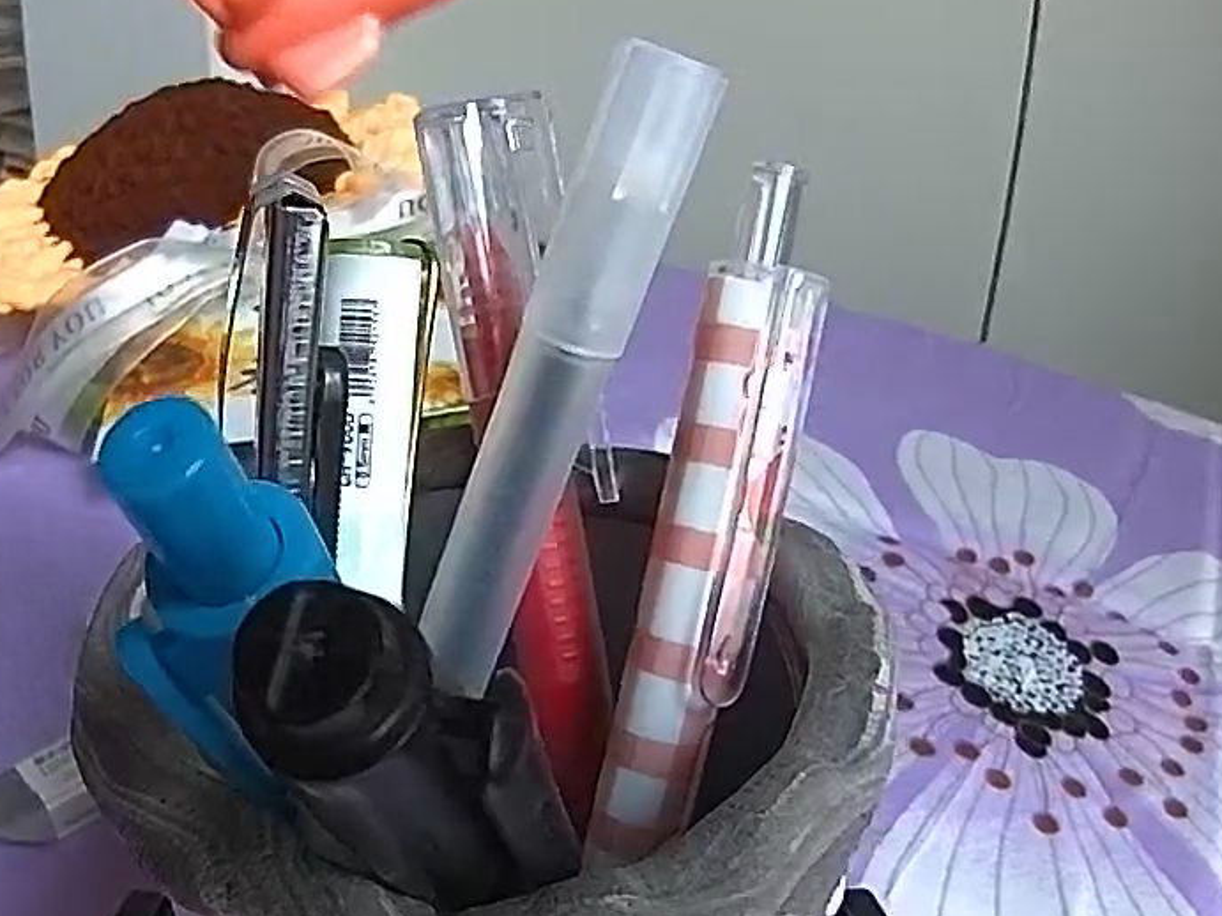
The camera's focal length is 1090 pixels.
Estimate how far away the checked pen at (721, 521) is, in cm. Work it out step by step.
True span ≈ 1.0 cm
Edges: (660, 508), (775, 533)
Apparent span = √((775 - 660)² + (533 - 508)²) = 118 px
Depth = focal length × true span / apparent span = 1090 × 1.0 / 118 = 9.2 cm
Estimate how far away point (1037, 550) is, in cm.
28.0
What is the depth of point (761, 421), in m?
0.086
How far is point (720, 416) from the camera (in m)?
0.086
